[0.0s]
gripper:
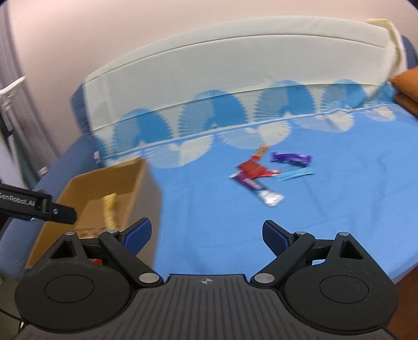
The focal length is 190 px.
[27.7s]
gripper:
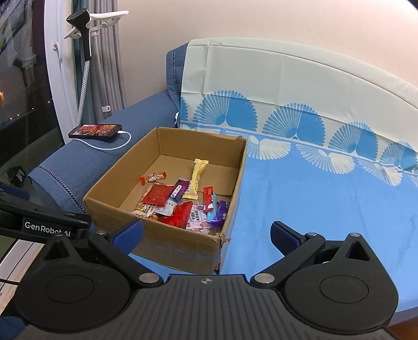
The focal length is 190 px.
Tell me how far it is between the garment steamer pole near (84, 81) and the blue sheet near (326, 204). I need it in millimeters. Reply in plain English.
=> Taking depth into account, the garment steamer pole near (84, 81) and the blue sheet near (326, 204) are 1039 millimeters apart.
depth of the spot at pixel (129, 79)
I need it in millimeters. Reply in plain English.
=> The spot at pixel (129, 79) is at a depth of 1022 millimeters.
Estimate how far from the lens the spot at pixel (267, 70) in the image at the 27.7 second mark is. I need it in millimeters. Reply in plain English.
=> The depth of the spot at pixel (267, 70) in the image at the 27.7 second mark is 657 millimeters.
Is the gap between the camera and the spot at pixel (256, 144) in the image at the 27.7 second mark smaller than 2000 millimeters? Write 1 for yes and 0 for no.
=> 1
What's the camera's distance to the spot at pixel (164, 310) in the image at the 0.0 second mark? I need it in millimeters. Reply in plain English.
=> Seen from the camera, the spot at pixel (164, 310) in the image at the 0.0 second mark lies at a depth of 42 millimeters.
